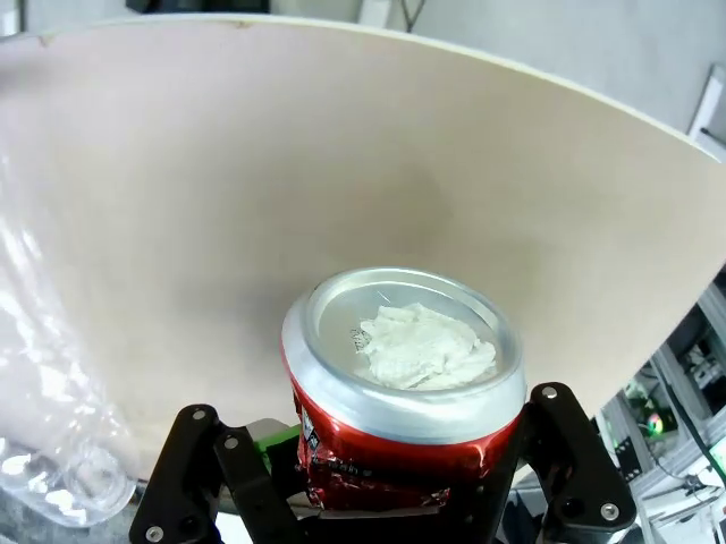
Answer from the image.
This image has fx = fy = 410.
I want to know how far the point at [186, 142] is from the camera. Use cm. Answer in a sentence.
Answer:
The distance from the camera to the point at [186, 142] is 10.2 centimeters.
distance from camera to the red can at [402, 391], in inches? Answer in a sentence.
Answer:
Measured from the camera, the red can at [402, 391] is 3.2 inches away.
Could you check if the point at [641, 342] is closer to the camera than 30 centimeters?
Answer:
Yep.
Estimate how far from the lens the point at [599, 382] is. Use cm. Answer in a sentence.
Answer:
The z-distance from the camera to the point at [599, 382] is 19.0 centimeters.
